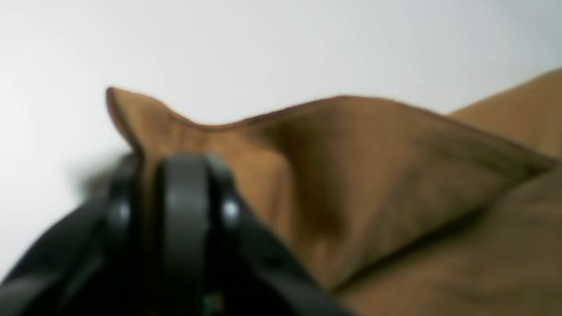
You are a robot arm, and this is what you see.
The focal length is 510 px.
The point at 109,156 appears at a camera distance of 14 centimetres.
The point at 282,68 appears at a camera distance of 18 centimetres.
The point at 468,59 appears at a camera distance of 24 centimetres.
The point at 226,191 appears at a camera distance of 10 centimetres.
